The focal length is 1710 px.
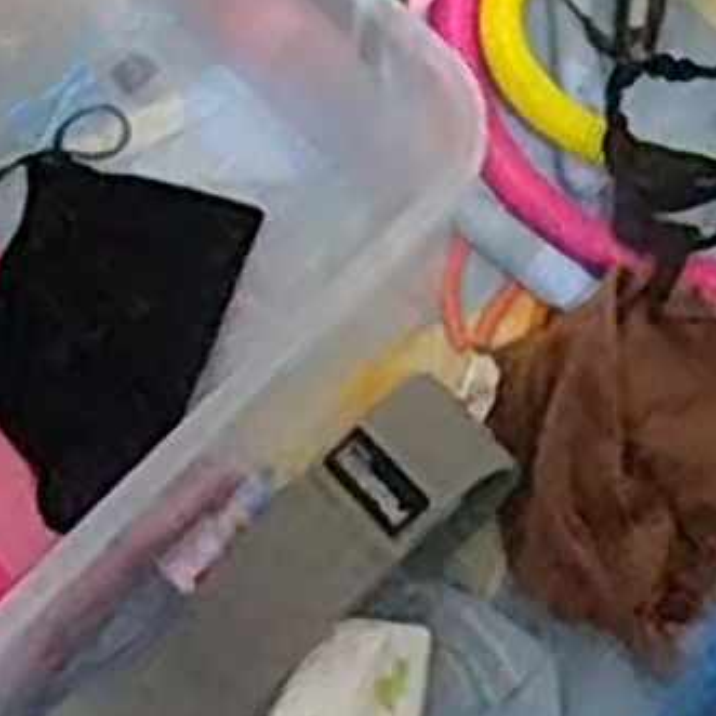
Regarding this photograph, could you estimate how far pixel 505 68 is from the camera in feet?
3.332

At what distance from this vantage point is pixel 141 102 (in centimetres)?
104.8

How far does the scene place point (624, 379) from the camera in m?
0.936

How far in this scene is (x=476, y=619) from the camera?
0.953m

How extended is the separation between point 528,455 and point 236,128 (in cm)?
27.5

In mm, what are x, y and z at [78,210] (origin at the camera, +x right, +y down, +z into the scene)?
(-167, -88, 1025)

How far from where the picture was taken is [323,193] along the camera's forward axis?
1.036 m

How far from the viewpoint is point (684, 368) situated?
94.1cm

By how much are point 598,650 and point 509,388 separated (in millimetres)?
149

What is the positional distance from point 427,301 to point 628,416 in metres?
0.160

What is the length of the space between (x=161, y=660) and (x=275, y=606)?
68 mm

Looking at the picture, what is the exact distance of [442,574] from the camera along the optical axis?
37.72 inches

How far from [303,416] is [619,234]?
0.697 feet

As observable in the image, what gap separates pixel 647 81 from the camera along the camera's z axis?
96.3 centimetres

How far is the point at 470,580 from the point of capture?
95.8cm

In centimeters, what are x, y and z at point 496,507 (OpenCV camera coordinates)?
(7.6, 8.1, 95.0)

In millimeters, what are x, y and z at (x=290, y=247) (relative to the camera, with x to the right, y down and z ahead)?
(-40, -67, 1032)
